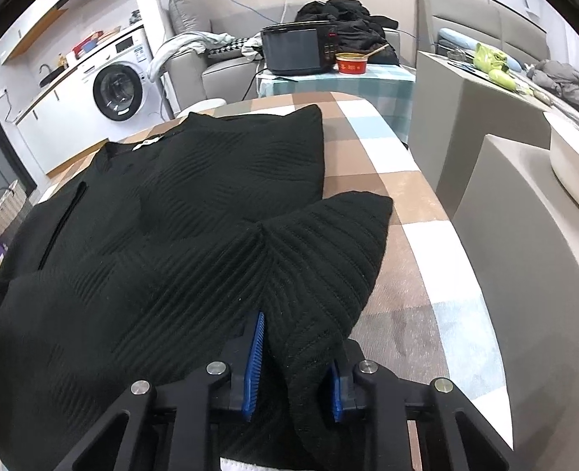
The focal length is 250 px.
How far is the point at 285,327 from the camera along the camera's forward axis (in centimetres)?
10.9

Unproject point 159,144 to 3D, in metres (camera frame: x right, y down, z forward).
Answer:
(-0.190, -0.139, 0.322)

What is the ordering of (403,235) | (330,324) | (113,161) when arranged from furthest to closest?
1. (113,161)
2. (403,235)
3. (330,324)

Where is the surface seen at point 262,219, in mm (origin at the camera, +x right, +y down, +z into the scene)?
(-19, -12, 182)

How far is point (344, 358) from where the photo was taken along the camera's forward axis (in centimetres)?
8.3

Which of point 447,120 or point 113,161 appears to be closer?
point 113,161

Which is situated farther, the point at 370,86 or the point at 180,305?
the point at 370,86

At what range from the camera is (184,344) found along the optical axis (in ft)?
0.407

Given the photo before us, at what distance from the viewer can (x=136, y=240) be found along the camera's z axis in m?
0.193

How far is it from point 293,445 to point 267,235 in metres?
0.118

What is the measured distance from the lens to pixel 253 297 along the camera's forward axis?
13.5cm

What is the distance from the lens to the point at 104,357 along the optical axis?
0.122 m

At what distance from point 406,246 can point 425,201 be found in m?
0.056

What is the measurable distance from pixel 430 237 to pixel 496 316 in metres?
0.106

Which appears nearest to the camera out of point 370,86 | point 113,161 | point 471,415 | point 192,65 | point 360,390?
point 471,415

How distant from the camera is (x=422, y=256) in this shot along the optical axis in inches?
6.18

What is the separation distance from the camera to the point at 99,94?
128.6 cm

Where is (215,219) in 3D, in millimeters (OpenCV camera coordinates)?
(-55, -12, 185)

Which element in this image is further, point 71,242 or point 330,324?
point 71,242

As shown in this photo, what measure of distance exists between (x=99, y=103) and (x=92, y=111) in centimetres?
22.3

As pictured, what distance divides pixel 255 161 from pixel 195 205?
70 millimetres

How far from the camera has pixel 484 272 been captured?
0.185 meters

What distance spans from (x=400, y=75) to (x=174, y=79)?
1275 mm
